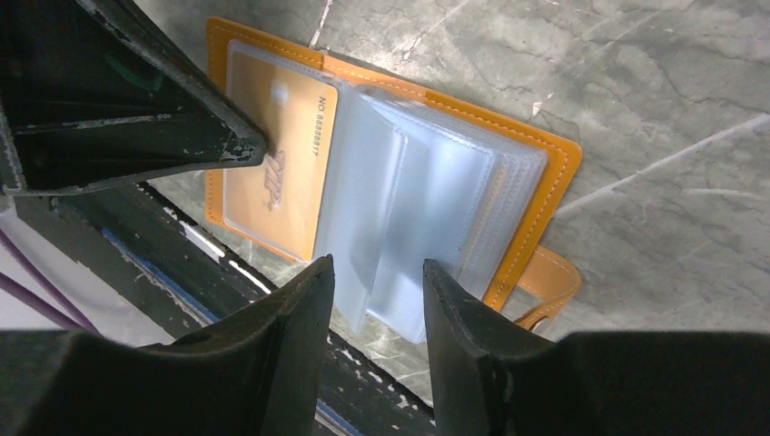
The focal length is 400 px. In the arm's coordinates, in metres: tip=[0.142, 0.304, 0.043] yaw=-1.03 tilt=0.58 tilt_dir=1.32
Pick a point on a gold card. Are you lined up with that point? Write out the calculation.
Gold card: pixel (273, 191)
Spot straight below the gripper: (383, 258)
Error right in the image ≈ -0.066 m
Error up in the image ≈ 0.011 m
Image right, in the arm's axes = (cos(yaw), sin(yaw)) = (cos(-1.03), sin(-1.03)) = (0.515, -0.857)
Image up, in the arm's axes = (-sin(yaw), cos(yaw)) = (0.857, 0.515)
Move = error right × image right + error up × image up = -0.066 × (0.515, -0.857) + 0.011 × (0.857, 0.515) = (-0.025, 0.062) m
Goal = tip + move = (0.142, 0.304) + (-0.025, 0.062) = (0.117, 0.366) m
Length of the move = √((-0.025)² + 0.062²) = 0.067 m
Lined up (within 0.02 m)? 0.067 ≥ 0.02, so no
